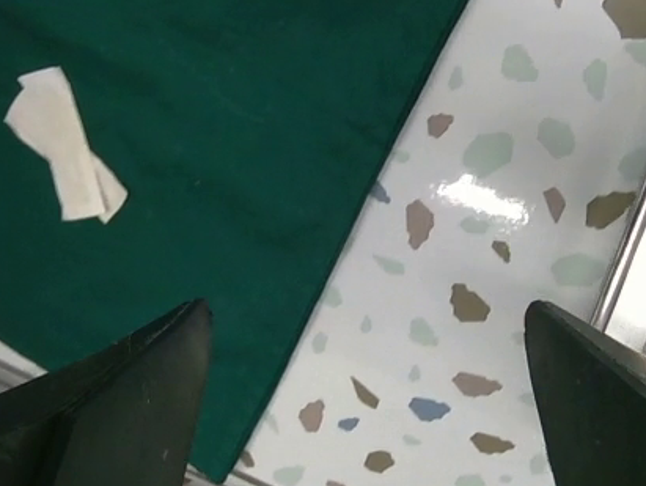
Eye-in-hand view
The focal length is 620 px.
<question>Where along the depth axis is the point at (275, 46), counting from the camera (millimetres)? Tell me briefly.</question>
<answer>248 millimeters.</answer>
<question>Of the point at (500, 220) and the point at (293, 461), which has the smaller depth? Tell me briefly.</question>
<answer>Closer: the point at (500, 220)</answer>
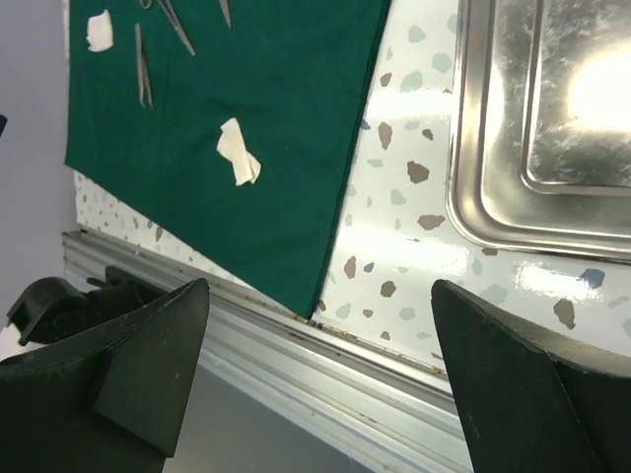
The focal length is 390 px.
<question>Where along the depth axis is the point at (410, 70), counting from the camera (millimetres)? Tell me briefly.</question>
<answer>284 millimeters.</answer>
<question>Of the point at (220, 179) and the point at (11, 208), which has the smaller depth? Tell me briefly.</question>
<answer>Closer: the point at (220, 179)</answer>
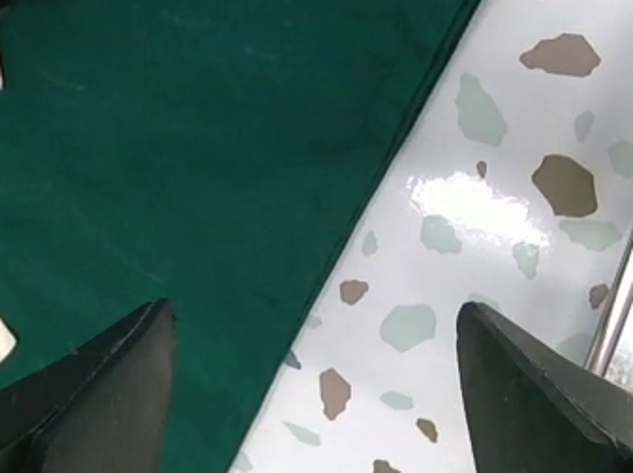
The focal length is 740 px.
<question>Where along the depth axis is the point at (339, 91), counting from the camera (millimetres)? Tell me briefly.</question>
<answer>228 millimeters.</answer>
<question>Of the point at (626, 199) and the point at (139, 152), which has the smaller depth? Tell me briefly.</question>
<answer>Closer: the point at (626, 199)</answer>
